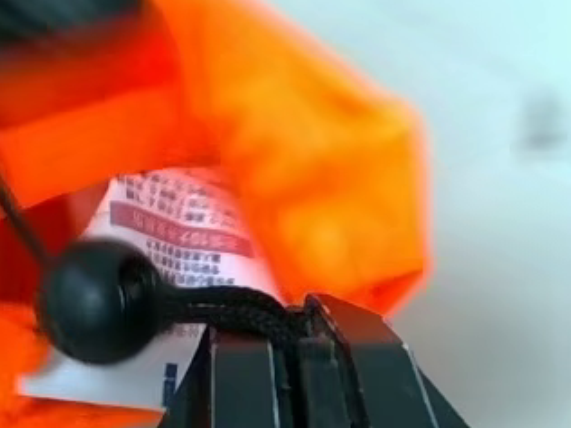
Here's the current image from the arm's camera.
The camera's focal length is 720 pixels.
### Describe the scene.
A bright orange, fabric-like item lies on a pale surface, with a white printed label showing among its folds. A round black piece on a dark cord is in front of it, next to the dark gripper at the bottom edge. Much of the view is blurry.

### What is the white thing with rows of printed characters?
It looks like a printed label or sheet of paper.

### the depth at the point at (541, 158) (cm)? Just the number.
20.8

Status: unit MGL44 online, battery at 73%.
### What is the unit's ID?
The unit's ID is MGL44.

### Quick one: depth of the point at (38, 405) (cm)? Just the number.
10.1

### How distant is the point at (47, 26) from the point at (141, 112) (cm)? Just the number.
3.7

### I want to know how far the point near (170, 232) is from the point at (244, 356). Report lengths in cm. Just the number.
3.8

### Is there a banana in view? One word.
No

